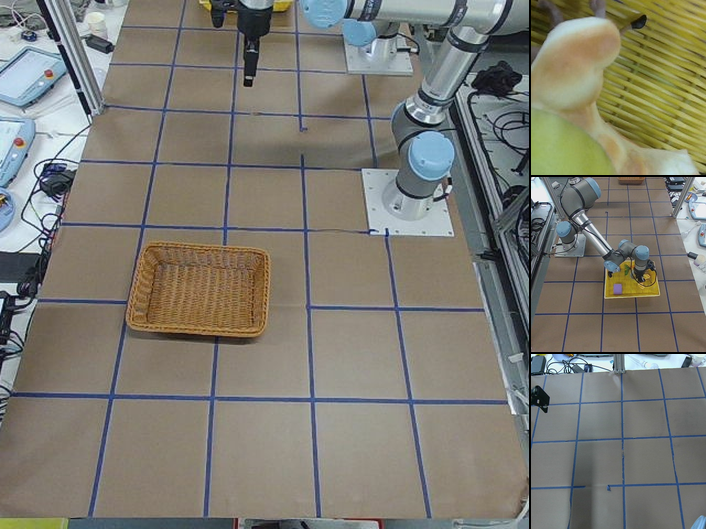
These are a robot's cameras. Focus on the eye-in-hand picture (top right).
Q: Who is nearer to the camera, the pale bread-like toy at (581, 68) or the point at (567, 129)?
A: the point at (567, 129)
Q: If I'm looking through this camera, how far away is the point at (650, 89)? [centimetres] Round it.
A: 21 cm
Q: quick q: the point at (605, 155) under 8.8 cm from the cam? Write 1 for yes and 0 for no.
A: 0
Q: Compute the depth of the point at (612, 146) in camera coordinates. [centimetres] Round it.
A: 16 cm
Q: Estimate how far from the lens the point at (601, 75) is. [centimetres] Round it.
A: 15 cm
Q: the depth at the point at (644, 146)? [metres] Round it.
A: 0.21 m
